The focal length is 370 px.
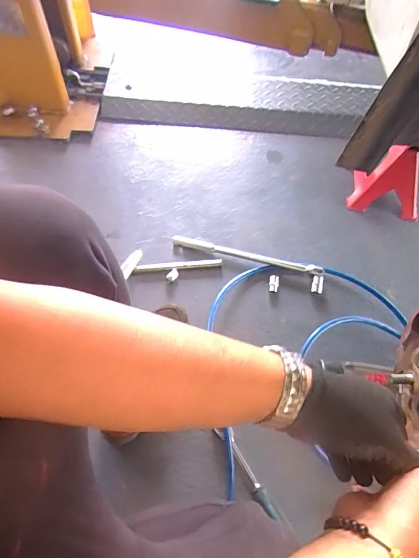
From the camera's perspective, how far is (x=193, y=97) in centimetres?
136.2

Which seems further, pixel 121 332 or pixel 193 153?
pixel 193 153

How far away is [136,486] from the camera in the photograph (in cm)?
63.4

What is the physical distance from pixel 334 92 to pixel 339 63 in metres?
0.16

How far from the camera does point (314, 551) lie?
0.26m

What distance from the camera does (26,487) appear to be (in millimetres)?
317

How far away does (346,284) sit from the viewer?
0.84 metres

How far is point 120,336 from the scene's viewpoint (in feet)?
0.83

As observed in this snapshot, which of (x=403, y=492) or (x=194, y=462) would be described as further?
(x=194, y=462)

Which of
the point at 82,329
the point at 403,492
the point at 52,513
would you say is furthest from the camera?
the point at 52,513

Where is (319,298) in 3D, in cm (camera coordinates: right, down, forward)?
(25.3, 4.4, 84.0)

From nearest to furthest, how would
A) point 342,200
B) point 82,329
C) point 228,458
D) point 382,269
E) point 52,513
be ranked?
point 82,329
point 52,513
point 228,458
point 382,269
point 342,200

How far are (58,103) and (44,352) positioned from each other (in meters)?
1.12

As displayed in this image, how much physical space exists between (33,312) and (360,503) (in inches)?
11.21

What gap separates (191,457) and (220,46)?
112.3 cm

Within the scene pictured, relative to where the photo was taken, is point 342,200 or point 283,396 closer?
point 283,396

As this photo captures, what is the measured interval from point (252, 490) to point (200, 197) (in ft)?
2.19

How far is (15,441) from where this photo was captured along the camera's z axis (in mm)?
319

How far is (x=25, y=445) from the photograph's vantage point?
1.066 feet

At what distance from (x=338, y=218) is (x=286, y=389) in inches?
29.41

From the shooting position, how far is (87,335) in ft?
0.81

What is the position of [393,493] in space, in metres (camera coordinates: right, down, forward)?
(0.138, 0.162, 0.276)

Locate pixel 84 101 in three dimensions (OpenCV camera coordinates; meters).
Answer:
(-0.364, -0.519, 1.070)
